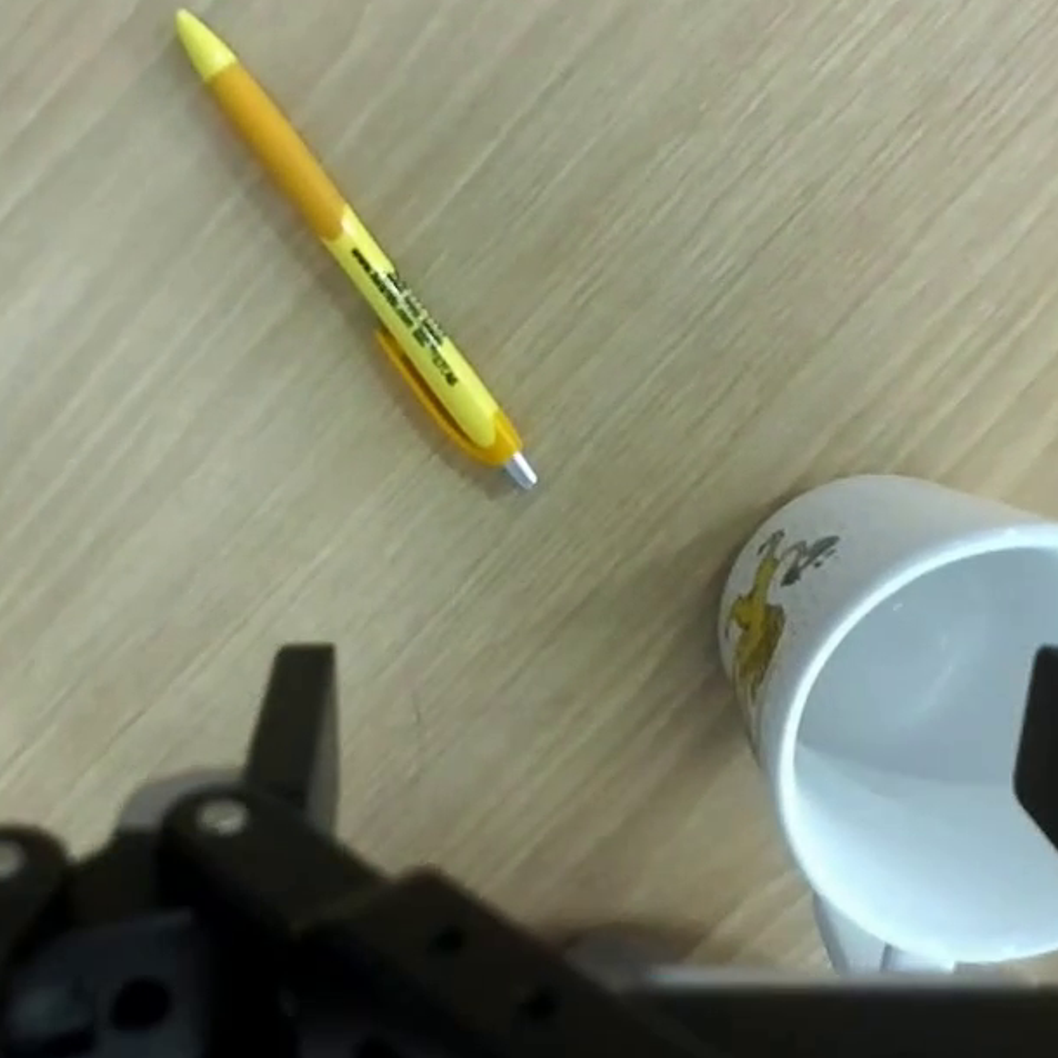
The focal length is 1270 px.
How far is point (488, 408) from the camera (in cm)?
30.9
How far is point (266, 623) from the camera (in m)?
0.330
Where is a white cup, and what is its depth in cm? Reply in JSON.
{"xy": [892, 581], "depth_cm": 23.8}
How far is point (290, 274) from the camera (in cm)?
30.6
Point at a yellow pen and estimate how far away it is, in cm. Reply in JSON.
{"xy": [437, 373], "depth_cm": 30.4}
